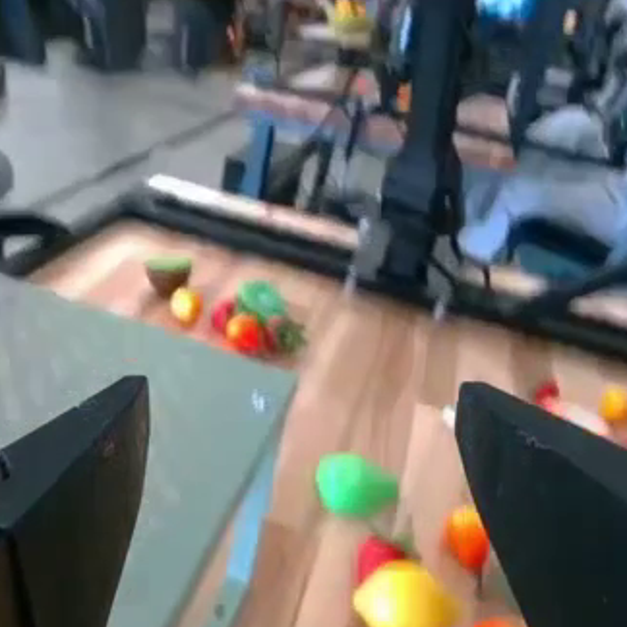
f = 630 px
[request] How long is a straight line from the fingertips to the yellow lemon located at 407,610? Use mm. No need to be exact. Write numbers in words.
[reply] two hundred eighty millimetres
